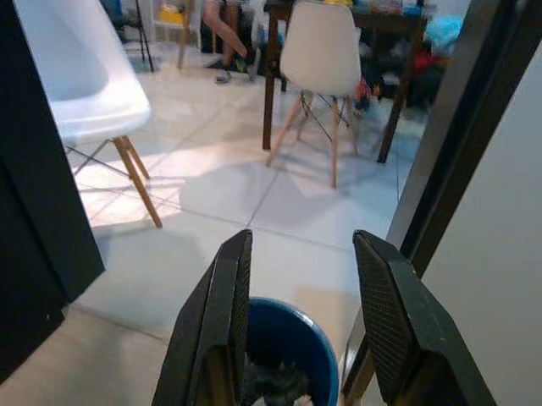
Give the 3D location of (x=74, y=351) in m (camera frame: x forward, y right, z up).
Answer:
(0.857, -0.496, -0.385)

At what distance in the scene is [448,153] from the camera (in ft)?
1.224

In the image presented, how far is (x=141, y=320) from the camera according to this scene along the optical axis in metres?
0.929

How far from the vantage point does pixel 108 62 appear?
1160 mm

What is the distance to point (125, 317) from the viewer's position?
933mm

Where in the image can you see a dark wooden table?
(355, 16)

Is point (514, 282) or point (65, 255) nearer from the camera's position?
point (514, 282)

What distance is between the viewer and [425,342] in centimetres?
6.6

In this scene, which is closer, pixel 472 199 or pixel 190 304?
pixel 190 304

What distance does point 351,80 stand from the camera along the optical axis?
1.284 m

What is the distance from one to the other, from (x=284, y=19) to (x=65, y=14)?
2.494ft

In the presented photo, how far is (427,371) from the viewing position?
0.068 meters

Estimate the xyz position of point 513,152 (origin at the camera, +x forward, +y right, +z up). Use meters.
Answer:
(0.338, 0.238, 0.045)

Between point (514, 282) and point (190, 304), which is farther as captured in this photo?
point (514, 282)

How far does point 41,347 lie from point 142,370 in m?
0.274

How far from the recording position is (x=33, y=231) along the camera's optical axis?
2.605ft

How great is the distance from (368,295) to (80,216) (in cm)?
98.7
